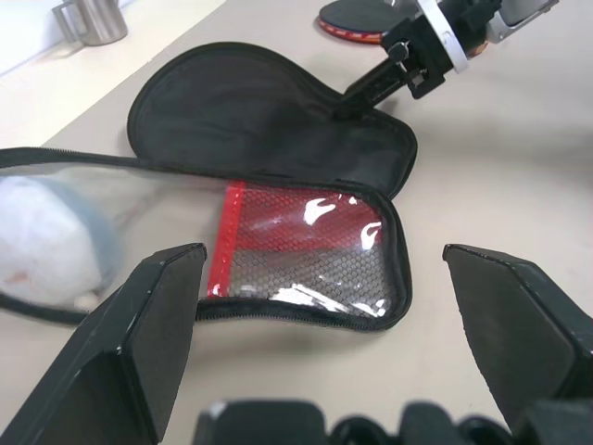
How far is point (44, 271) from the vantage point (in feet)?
0.60

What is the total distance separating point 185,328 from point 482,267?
7.2 centimetres

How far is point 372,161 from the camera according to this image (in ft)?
0.99

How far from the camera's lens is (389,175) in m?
0.29

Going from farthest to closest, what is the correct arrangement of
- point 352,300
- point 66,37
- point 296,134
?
point 66,37, point 296,134, point 352,300

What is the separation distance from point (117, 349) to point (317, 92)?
32.6 cm

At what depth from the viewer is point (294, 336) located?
0.21 metres

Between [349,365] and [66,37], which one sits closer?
[349,365]

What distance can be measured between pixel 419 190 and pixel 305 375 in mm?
171

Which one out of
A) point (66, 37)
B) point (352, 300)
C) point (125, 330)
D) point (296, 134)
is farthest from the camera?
point (66, 37)

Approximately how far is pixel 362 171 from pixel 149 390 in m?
0.25

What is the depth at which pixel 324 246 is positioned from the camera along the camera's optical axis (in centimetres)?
22.0

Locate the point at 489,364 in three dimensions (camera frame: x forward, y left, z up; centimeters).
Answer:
(8.2, -4.4, -3.1)

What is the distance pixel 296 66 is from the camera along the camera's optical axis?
0.36 m

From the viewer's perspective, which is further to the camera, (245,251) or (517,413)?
(245,251)

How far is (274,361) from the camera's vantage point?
20.2 cm

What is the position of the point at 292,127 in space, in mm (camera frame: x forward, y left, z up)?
(331, 3, 90)

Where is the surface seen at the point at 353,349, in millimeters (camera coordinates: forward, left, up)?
(205, -32, -69)

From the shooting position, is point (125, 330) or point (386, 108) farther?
point (386, 108)

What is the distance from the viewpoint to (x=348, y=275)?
0.21 m

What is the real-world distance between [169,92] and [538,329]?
0.36m

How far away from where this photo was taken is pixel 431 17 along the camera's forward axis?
0.25 m

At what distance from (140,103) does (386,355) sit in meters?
0.30
